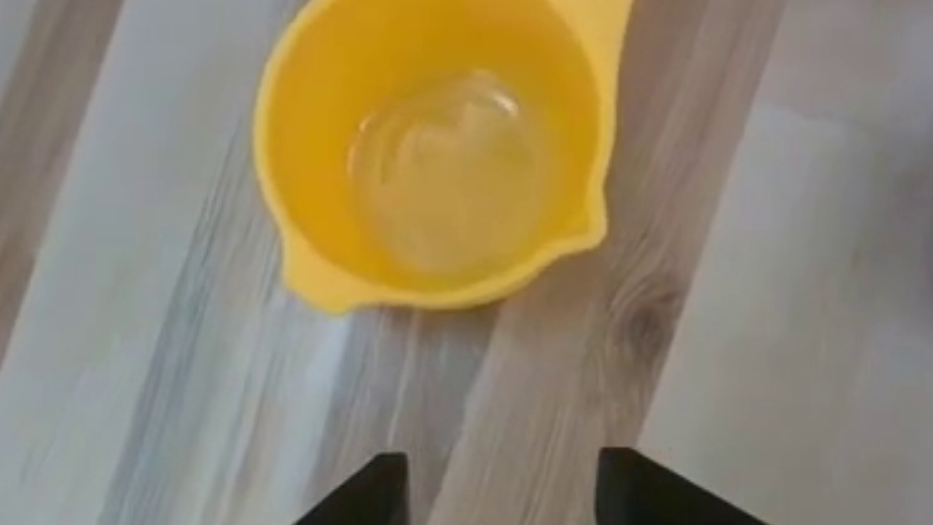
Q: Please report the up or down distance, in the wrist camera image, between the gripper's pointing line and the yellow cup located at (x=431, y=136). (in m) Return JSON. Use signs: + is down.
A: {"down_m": -0.034}
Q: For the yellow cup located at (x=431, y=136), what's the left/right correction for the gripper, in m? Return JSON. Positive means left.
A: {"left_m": 0.009}
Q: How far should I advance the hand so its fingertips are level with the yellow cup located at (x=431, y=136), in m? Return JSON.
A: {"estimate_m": 0.123}
